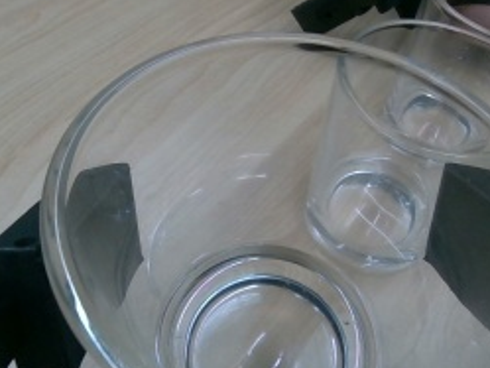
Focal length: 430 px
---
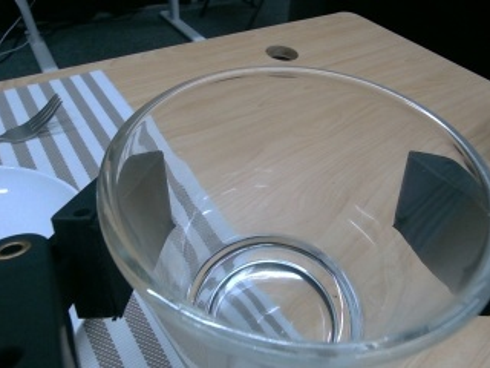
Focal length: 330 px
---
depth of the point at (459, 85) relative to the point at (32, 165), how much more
The depth gap between the point at (32, 165) and the farther point at (459, 85) is 164mm.
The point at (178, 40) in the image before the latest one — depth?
The point at (178, 40) in the image before the latest one is at a depth of 291mm.
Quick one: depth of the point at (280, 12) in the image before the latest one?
Seen from the camera, the point at (280, 12) in the image before the latest one lies at a depth of 323mm.
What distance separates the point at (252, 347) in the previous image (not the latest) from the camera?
Relative to the camera, the point at (252, 347) in the previous image (not the latest) sits at a depth of 159mm.
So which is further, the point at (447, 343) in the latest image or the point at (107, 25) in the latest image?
Of the point at (447, 343) in the latest image and the point at (107, 25) in the latest image, the more remote from the camera is the point at (107, 25) in the latest image.
